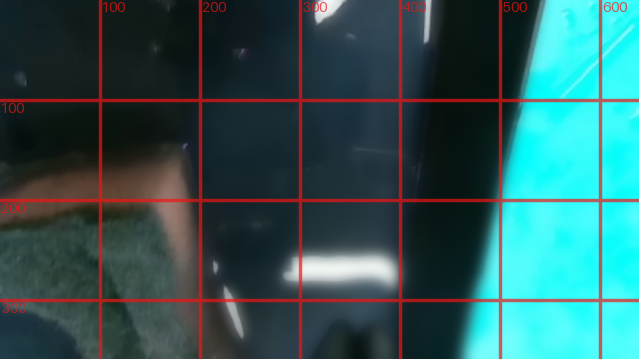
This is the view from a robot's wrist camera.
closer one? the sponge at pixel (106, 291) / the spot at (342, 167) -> sponge at pixel (106, 291)
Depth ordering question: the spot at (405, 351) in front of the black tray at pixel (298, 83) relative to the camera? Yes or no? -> No.
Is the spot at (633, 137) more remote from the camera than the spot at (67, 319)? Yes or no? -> Yes.
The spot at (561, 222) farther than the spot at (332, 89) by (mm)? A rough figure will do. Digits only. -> 27
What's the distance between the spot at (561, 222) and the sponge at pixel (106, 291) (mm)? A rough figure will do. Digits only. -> 139
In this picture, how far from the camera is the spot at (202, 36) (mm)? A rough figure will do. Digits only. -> 122
